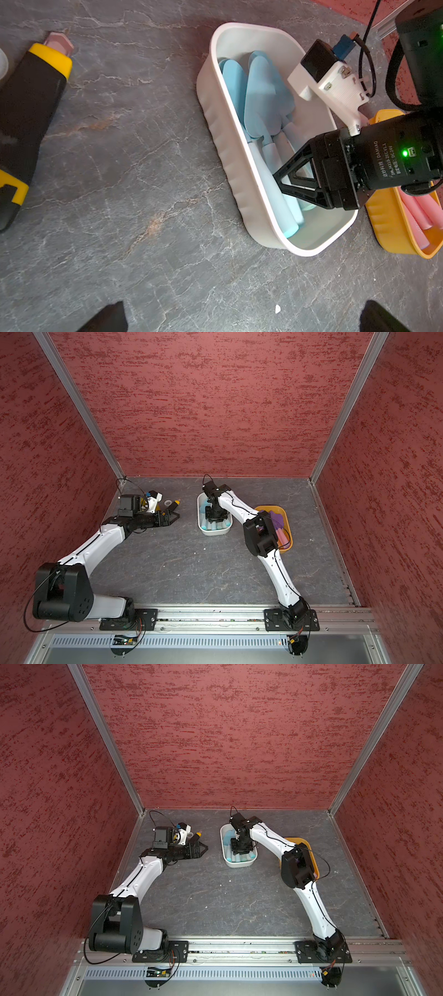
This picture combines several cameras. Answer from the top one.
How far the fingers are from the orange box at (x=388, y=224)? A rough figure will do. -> 0.40 meters.
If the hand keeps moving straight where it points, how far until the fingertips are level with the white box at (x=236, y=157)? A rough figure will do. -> 0.17 meters.
